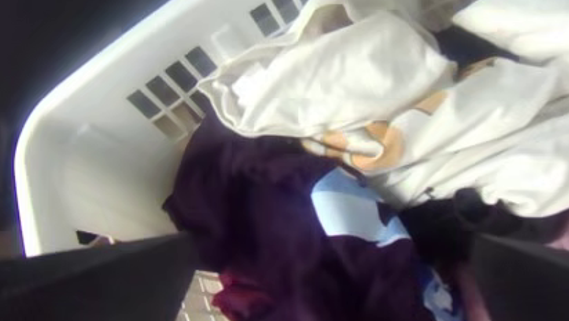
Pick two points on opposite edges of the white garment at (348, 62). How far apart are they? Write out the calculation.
Actual size ≈ 15.8 cm
Edges: (262, 135), (404, 15)
Size in pixels = √((404 − 262)² + (135 − 15)²) = 186 px
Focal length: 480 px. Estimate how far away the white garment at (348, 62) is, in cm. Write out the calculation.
Depth = focal length × actual size / size in pixels = 480 × 15.8 / 186 = 40.8 cm
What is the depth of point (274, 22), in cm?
39.7
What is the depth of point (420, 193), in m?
0.360
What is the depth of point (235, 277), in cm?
39.2
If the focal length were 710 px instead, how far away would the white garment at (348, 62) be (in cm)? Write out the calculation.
Depth = focal length × actual size / size in pixels = 710 × 15.8 / 186 = 60.3 cm
